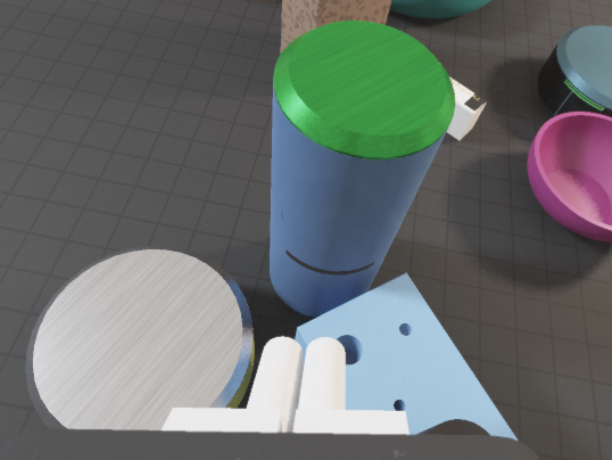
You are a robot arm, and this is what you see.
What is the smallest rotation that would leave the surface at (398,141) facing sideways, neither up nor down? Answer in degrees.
45 deg
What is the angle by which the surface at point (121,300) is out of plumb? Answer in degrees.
90 deg
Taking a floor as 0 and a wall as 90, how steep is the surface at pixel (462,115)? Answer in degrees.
89 deg
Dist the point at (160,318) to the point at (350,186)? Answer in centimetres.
10 centimeters
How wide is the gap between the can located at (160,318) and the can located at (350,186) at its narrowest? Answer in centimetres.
2 centimeters
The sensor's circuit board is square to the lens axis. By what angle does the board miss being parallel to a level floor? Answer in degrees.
30 deg
